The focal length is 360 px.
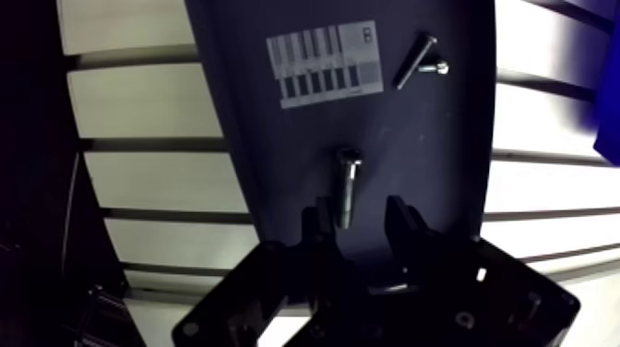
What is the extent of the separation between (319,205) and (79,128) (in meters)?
0.142

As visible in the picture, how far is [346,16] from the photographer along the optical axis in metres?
0.146

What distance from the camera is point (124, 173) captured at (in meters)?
0.194

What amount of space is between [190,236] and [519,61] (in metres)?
0.228

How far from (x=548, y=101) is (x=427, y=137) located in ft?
0.298

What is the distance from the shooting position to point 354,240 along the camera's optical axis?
0.709 ft

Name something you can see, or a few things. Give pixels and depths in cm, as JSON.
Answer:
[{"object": "single printed label", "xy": [323, 62], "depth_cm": 15.8}]

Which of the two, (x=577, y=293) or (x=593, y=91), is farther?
(x=577, y=293)

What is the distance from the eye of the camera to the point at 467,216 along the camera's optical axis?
0.653ft

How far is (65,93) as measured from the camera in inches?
6.49

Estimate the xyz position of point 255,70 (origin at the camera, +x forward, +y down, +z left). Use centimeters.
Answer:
(15.8, -4.9, 1.9)

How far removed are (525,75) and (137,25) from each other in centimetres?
21.8

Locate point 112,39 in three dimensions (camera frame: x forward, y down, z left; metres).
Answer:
(0.151, -0.069, 0.093)

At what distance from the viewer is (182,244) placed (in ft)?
0.733

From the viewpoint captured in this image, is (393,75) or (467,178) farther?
(467,178)

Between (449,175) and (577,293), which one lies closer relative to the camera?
(449,175)

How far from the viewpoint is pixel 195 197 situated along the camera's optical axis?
0.204 metres

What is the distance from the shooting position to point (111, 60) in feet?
0.534
